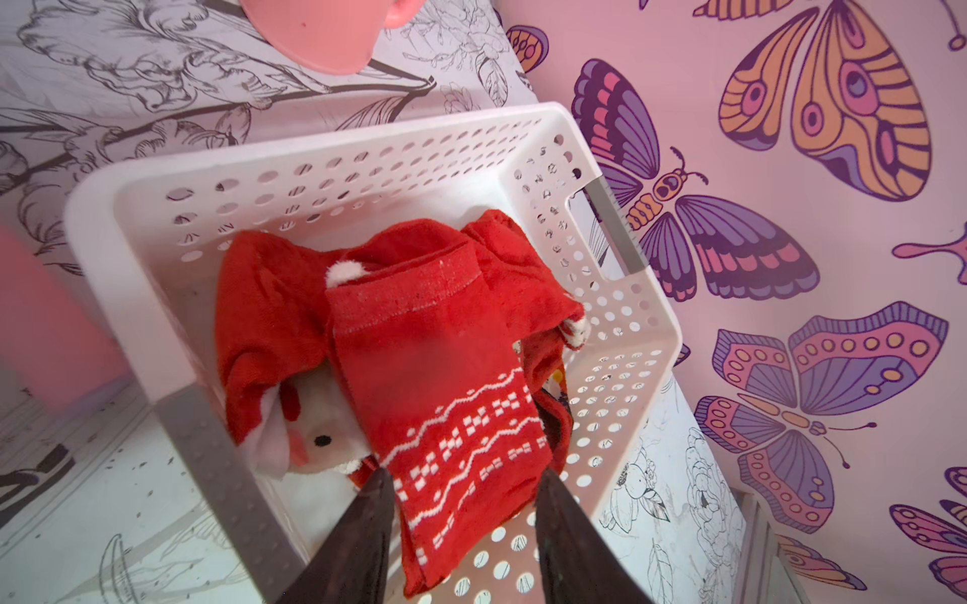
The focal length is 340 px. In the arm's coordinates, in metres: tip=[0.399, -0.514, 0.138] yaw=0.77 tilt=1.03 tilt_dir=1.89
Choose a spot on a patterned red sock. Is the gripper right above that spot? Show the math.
Patterned red sock: at (434, 376)
Spot straight below the gripper: (359, 474)
Gap right in the picture ≈ 0.009 m
Gap up in the picture ≈ 0.036 m
Picture right, in the arm's axes = (cos(yaw), sin(yaw)) = (cos(0.77), sin(0.77)) = (0.718, 0.696)
Picture up, in the arm's axes = (-sin(yaw), cos(yaw)) = (-0.696, 0.718)
Move = gap right * picture right + gap up * picture up = 0.009 * (0.718, 0.696) + 0.036 * (-0.696, 0.718) = (-0.019, 0.032) m
Goal = tip + move = (0.399, -0.514) + (-0.019, 0.032) = (0.380, -0.482) m
Distance to move = sqrt((-0.019)^2 + 0.032^2) = 0.037 m
Lined up (within 0.02 m)? 0.037 >= 0.02, so no
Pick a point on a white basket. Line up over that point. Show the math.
White basket: at (335, 156)
Spot straight below the gripper: (359, 474)
Gap right in the picture ≈ -0.043 m
Gap up in the picture ≈ 0.122 m
Picture right, in the arm's axes = (cos(yaw), sin(yaw)) = (cos(0.77), sin(0.77)) = (0.718, 0.696)
Picture up, in the arm's axes = (-sin(yaw), cos(yaw)) = (-0.696, 0.718)
Move = gap right * picture right + gap up * picture up = -0.043 * (0.718, 0.696) + 0.122 * (-0.696, 0.718) = (-0.116, 0.058) m
Goal = tip + move = (0.399, -0.514) + (-0.116, 0.058) = (0.283, -0.456) m
Distance to move = sqrt((-0.116)^2 + 0.058^2) = 0.130 m
Already lined up (within 0.02 m)? 0.130 >= 0.02, so no
